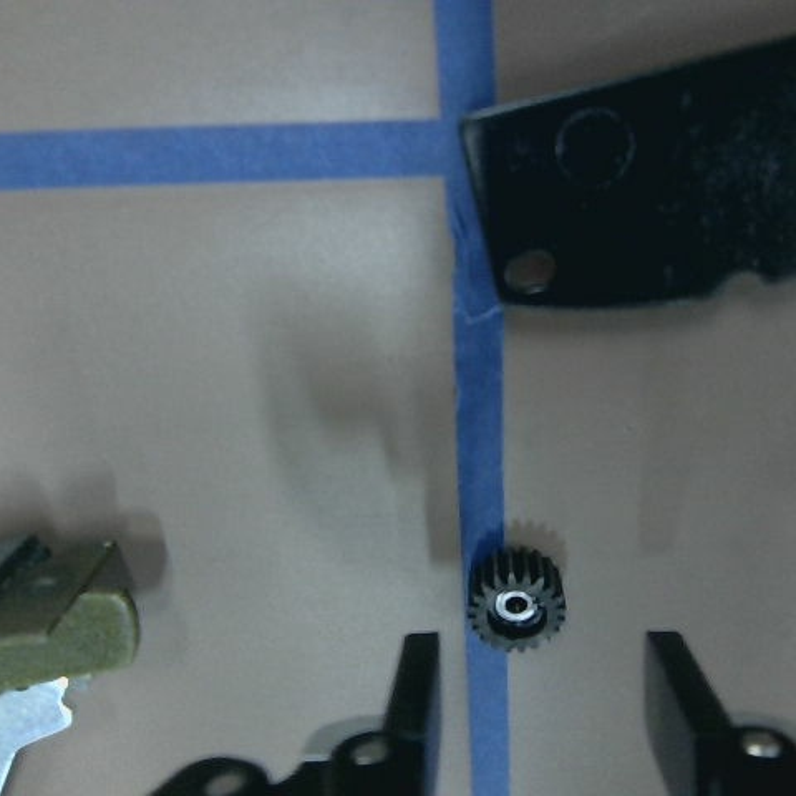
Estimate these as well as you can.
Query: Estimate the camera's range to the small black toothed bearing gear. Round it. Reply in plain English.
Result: The small black toothed bearing gear sits about 17 cm away.
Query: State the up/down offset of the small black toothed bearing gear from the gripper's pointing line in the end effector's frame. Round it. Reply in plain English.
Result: 1 cm up in the wrist view.
